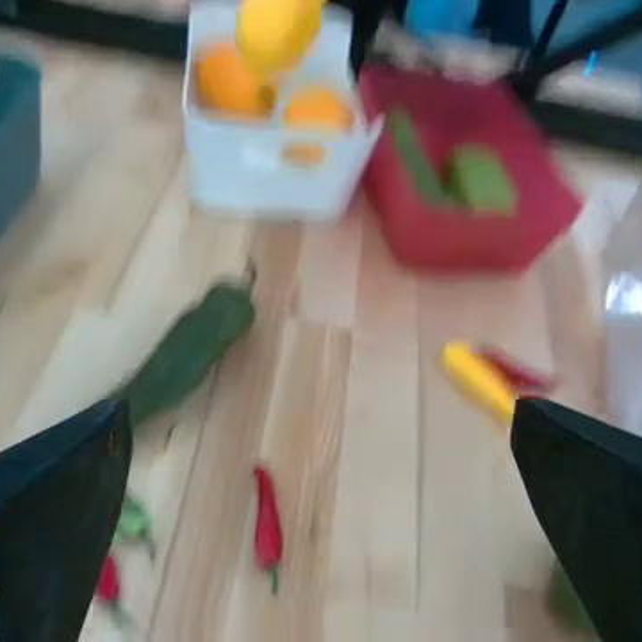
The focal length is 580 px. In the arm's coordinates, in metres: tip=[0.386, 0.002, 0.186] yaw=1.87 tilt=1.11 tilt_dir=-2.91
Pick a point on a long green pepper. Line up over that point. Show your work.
Long green pepper: pixel (189, 348)
Where the gripper would land: below the image
Gap right in the image ≈ -0.035 m
Gap up in the image ≈ 0.149 m
Image right, in the arm's axes = (cos(yaw), sin(yaw)) = (cos(1.87), sin(1.87)) = (-0.295, 0.956)
Image up, in the arm's axes = (-sin(yaw), cos(yaw)) = (-0.956, -0.295)
Move = gap right * image right + gap up * image up = -0.035 * (-0.295, 0.956) + 0.149 * (-0.956, -0.295) = (-0.132, -0.077) m
Target = tip + move = (0.386, 0.002) + (-0.132, -0.077) = (0.254, -0.075) m
Length of the move = sqrt((-0.132)^2 + (-0.077)^2) = 0.153 m
Already lined up (within 0.02 m)? 0.153 >= 0.02, so no
